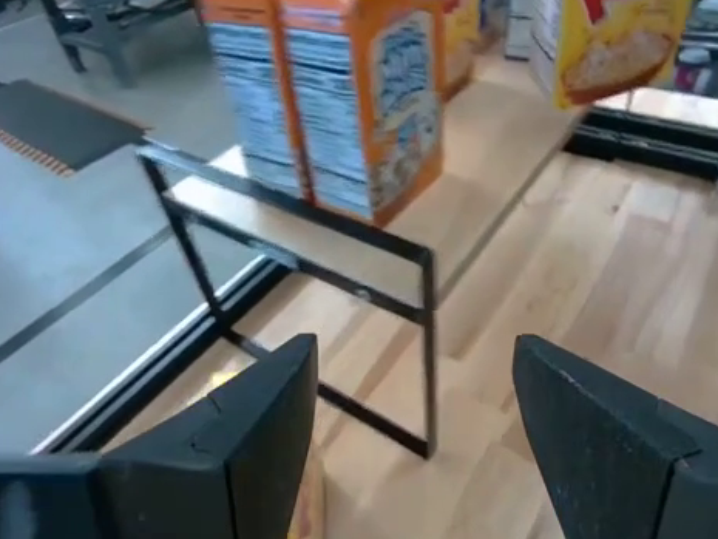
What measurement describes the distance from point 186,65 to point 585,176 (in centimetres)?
330.3

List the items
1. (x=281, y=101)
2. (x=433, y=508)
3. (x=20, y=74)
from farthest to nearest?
(x=20, y=74) → (x=433, y=508) → (x=281, y=101)

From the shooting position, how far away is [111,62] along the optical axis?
3.153m

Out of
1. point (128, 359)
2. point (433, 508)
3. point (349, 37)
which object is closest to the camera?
point (349, 37)

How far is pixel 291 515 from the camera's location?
0.086 metres

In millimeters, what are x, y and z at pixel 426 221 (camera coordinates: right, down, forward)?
(38, -26, 276)

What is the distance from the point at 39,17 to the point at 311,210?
5.475 meters

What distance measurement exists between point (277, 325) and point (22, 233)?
7.005ft

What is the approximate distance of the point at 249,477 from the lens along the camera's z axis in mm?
65

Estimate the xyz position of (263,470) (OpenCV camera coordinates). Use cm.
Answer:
(-1.3, 2.8, 7.0)

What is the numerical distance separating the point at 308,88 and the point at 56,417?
1.519 metres

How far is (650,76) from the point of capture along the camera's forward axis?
0.281m

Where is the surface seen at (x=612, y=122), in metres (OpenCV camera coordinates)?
(0.300, -0.174, 0.579)

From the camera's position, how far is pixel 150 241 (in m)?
1.951

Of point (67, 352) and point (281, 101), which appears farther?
point (67, 352)

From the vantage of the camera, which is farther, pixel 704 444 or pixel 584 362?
pixel 584 362

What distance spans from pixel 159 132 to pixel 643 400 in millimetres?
2888

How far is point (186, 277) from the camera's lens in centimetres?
177.3

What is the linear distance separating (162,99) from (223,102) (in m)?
0.400

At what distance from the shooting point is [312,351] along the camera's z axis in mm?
97

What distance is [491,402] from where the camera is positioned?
35.4 centimetres

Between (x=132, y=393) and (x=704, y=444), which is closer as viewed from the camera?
(x=704, y=444)

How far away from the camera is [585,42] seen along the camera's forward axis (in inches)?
10.25
